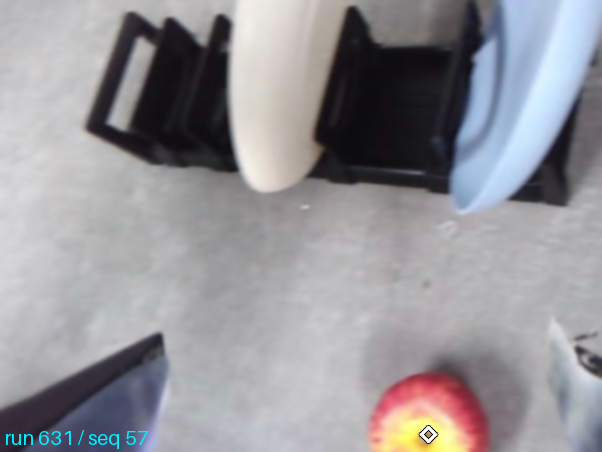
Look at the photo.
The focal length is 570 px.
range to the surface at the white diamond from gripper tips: 8.5 in
